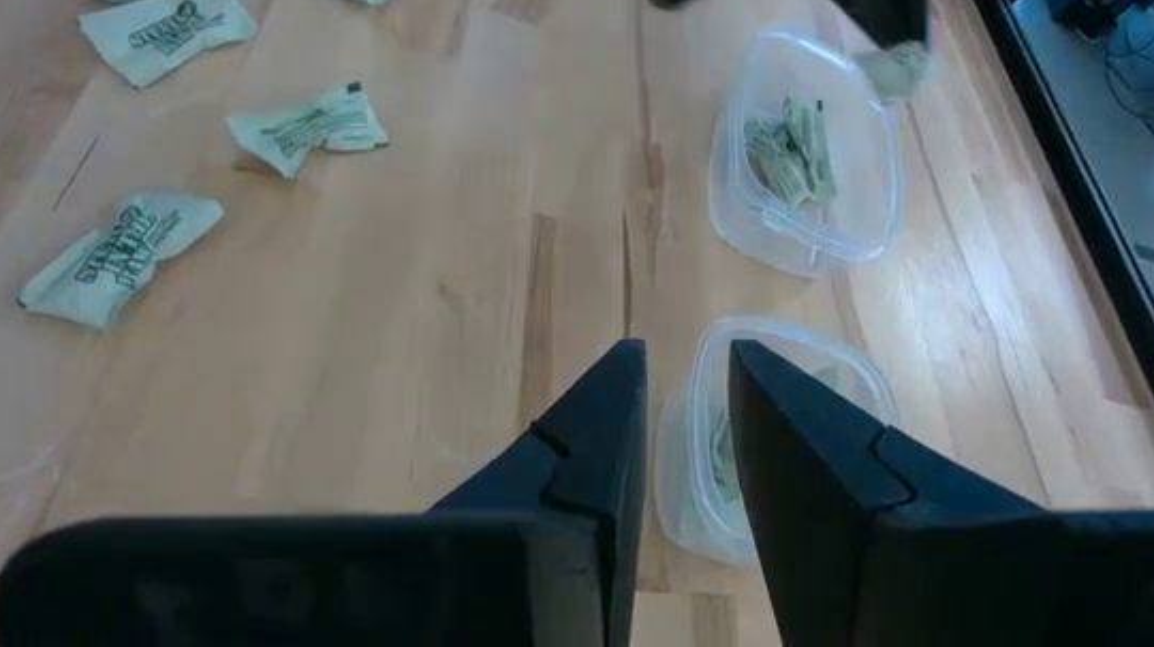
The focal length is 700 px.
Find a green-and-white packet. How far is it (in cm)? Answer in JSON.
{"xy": [88, 282], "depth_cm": 21.5}
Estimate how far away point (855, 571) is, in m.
0.062
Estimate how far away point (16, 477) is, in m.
0.191
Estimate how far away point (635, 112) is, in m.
0.375
